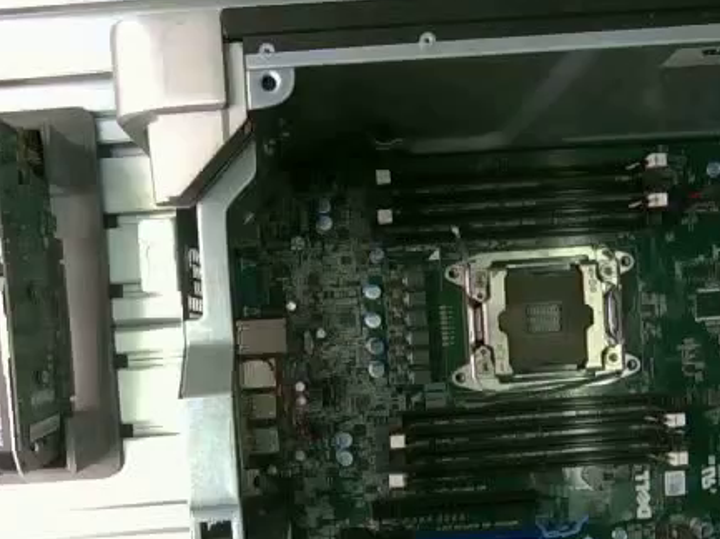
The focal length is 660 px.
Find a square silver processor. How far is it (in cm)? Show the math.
Location: (544, 318)
Opposite edges: (466, 324), (620, 314)
Size in the image = sqrt((620 - 466)**2 + (324 - 314)**2) = 154 px
Real size ~ 8.4 cm
Distance = focal length * real size / size in the image = 660 * 8.4 / 154 = 36.0 cm
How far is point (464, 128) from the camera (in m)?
0.323
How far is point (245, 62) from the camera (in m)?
0.202
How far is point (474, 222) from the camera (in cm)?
35.1
